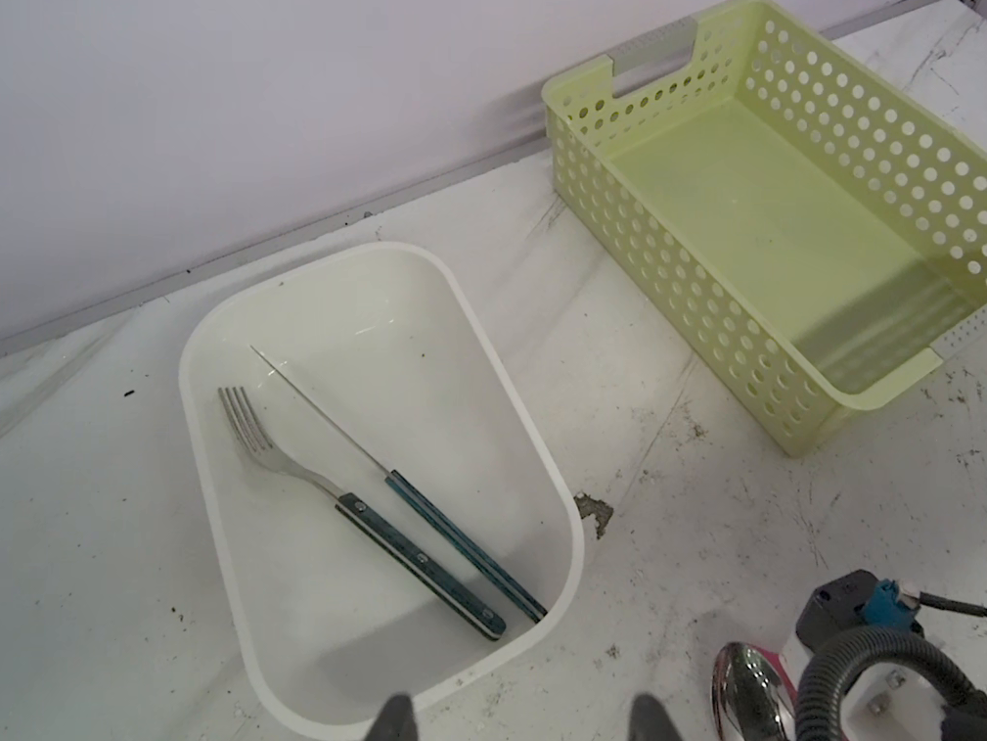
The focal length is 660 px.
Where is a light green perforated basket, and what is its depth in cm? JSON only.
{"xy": [674, 267], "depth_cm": 41.9}
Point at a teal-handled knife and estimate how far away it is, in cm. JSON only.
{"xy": [317, 414], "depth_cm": 42.1}
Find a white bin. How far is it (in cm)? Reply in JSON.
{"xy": [500, 394], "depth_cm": 37.0}
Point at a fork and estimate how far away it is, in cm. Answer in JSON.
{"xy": [256, 440], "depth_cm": 40.4}
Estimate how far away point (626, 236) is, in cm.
45.4
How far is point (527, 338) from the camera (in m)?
0.456
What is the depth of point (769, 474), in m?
0.404
